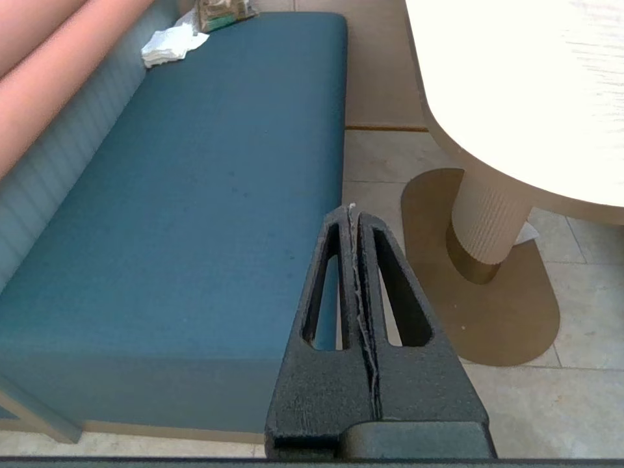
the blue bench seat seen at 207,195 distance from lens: 77 cm
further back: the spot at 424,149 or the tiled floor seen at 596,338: the spot at 424,149
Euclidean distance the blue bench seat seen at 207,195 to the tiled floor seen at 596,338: 107 cm
